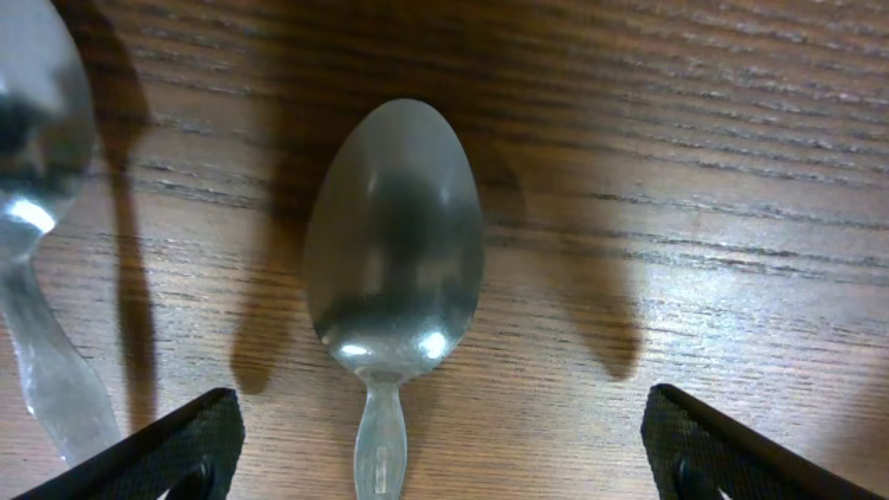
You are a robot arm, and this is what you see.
Prompt: wrist view, how much up or down to line the jaws with the spoon at (393, 259)? No need to be exact.
Response: That's 4 cm up, gripper frame.

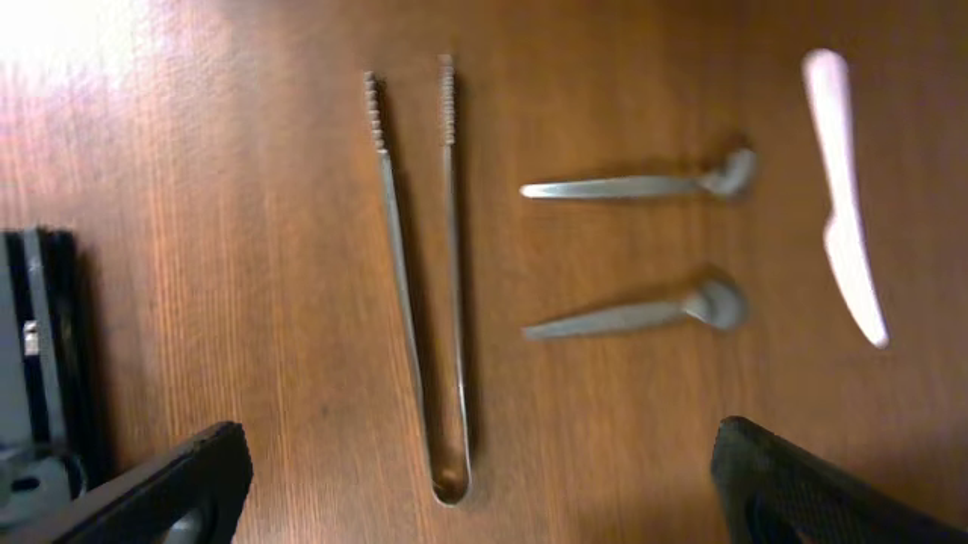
Prompt: wrist view, how much up or down to line the jaws with the white knife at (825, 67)? No need to be exact.
Response: That's 5 cm up, gripper frame.

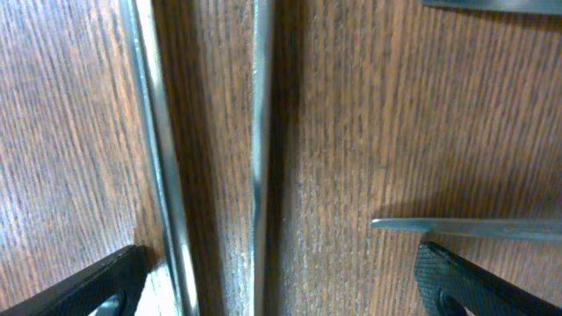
Prompt: wrist view, how much up or down to line the jaws with the thin metal utensil at (528, 229)? No need to be exact.
Response: That's 1 cm up, gripper frame.

